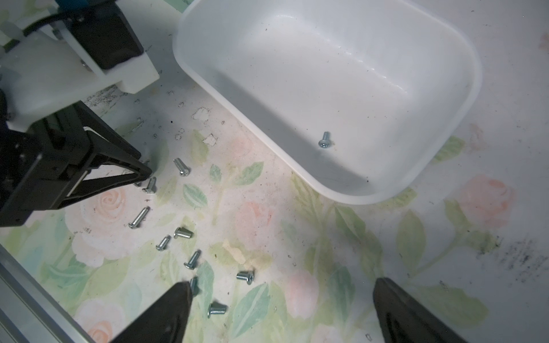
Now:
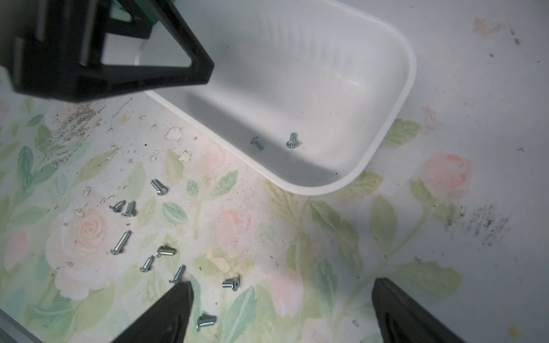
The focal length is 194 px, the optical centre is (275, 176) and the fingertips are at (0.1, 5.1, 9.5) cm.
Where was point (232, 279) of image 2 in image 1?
[247, 272]
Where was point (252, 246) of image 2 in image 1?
[270, 242]
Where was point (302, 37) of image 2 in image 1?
[350, 31]
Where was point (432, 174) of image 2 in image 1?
[470, 197]
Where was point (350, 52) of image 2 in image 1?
[401, 54]
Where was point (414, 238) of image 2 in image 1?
[442, 261]
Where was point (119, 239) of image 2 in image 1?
[137, 214]
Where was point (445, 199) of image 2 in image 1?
[481, 226]
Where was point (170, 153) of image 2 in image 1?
[196, 134]
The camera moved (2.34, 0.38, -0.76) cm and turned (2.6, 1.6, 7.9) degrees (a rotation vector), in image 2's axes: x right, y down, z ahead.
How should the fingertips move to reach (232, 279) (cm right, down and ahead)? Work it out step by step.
Match in image 1: (247, 272)
Lens distortion: small
Corrected for the turn = (247, 272) rotated by (-2.6, -1.6, -7.9) degrees = (255, 287)
Parallax in x = 255 - 232 = 23 px
Pixels from centre = 255 - 275 = -20 px
Depth = (focal length * move right - pixels from centre * move ahead) / parallax = (194 * 2.34 - (-20) * (-0.76)) / 23 = (453.96 - 15.2) / 23 = 438.76 / 23 = 19.1 cm
Right of the camera ~ -4.3 cm
Down from the camera ~ 9.5 cm
From the fingertips = (right, down, depth) - fingertips = (-4.3, 9.5, 19.1) - (0.1, 5.1, 9.5) = (-4.4, 4.4, 9.6) cm
Between the fingers? no
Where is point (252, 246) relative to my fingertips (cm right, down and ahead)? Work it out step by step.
Match in image 1: (270, 242)
Lens distortion: small
Corrected for the turn = (270, 242) rotated by (-2.6, -1.6, -7.9) degrees = (274, 252)
Parallax in x = 274 - 252 = 22 px
Pixels from centre = 274 - 275 = -1 px
Depth = (focal length * move right - pixels from centre * move ahead) / parallax = (194 * 2.34 - (-1) * (-0.76)) / 22 = (453.96 - 0.76) / 22 = 453.2 / 22 = 20.6 cm
Right of the camera ~ -2.4 cm
Down from the camera ~ 7.0 cm
From the fingertips = (right, down, depth) - fingertips = (-2.4, 7.0, 20.6) - (0.1, 5.1, 9.5) = (-2.5, 1.9, 11.1) cm
Between the fingers? no
